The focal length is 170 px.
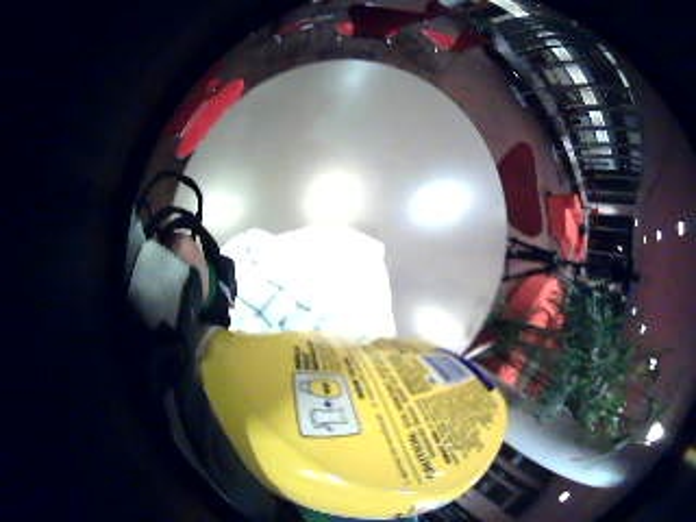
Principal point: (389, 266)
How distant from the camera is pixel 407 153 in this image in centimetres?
33.7

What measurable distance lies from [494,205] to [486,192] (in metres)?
0.055

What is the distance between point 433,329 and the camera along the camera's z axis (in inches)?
16.47

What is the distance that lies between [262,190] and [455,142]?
1.644 ft

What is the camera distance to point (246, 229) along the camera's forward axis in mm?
233

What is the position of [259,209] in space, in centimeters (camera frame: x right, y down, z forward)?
(-23.6, -10.4, 23.9)

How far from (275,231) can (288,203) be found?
0.057 m

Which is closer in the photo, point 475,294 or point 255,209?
point 255,209

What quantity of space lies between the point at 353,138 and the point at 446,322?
1.687 ft

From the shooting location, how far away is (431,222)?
37.8cm

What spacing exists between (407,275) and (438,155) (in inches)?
12.62

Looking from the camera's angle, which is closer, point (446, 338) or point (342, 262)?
point (342, 262)

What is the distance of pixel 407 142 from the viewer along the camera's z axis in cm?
33.3

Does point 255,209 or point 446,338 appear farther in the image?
point 446,338

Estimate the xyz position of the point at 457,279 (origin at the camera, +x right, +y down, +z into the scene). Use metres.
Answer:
(0.185, 0.034, 0.425)

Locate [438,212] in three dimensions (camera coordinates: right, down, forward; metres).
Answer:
(0.119, -0.134, 0.381)

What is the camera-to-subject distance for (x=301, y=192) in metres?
0.266

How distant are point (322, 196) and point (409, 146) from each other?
0.240m

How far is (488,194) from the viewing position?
43.7cm

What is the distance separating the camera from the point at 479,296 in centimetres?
46.6

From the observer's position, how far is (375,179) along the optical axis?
320 mm
